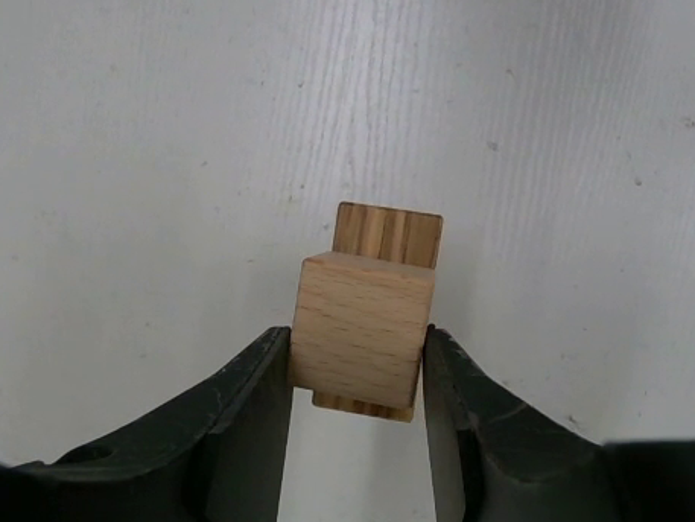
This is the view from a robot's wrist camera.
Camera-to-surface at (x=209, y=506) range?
Its depth is about 3.0 inches.
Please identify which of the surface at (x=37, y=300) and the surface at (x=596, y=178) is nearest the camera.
The surface at (x=596, y=178) is the nearer one.
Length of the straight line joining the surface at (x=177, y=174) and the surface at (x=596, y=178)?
It's about 7.5 inches.
